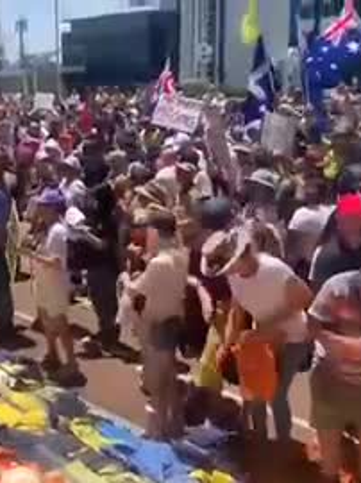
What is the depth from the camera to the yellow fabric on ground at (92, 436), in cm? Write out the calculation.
Edge pixels: (72, 419), (107, 449)
Actual size parallel to the image plane ~ 20.1 cm
Size in the image = sqrt((107 - 72)**2 + (449 - 419)**2) = 46 px
Focal length ~ 1390 px
Distance = focal length * actual size / size in the image = 1390 * 20.1 / 46 = 607.4 cm
